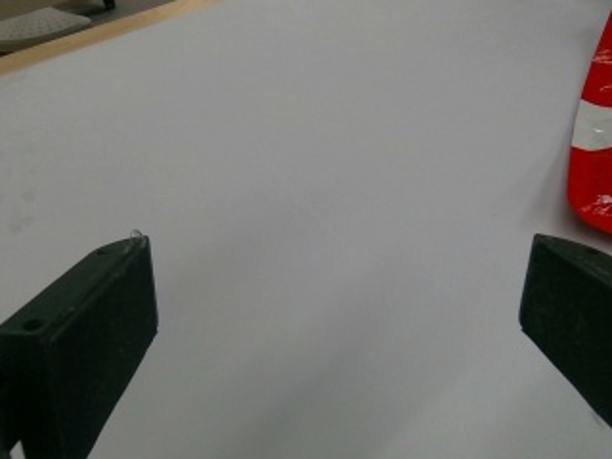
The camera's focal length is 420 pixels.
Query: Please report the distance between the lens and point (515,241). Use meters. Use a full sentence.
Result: From the lens, point (515,241) is about 0.202 m away.
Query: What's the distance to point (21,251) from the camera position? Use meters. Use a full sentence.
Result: Along the camera's viewing axis, point (21,251) is 0.208 m out.
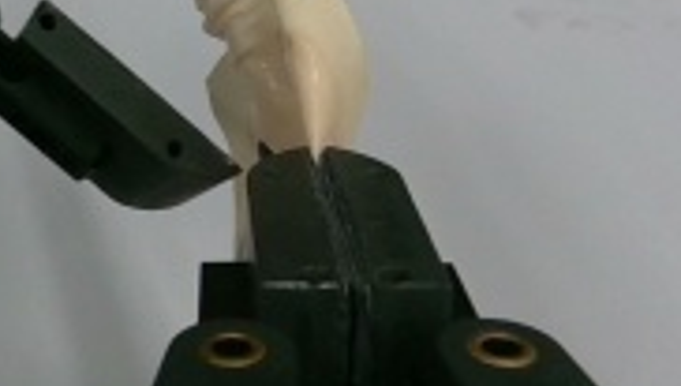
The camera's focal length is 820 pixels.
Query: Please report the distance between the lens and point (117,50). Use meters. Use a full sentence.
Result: From the lens, point (117,50) is about 0.319 m away.
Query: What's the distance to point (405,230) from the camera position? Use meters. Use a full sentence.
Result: Along the camera's viewing axis, point (405,230) is 0.085 m out.
